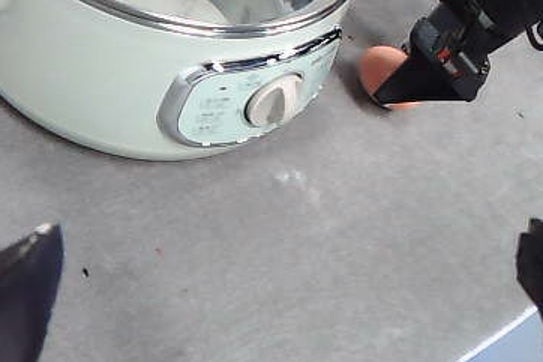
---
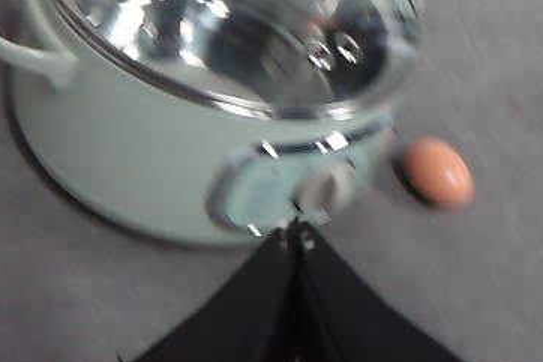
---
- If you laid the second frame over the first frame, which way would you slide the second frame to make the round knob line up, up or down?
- Up
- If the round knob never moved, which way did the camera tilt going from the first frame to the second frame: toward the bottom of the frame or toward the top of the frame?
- Toward the top of the frame
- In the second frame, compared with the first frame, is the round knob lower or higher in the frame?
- Lower
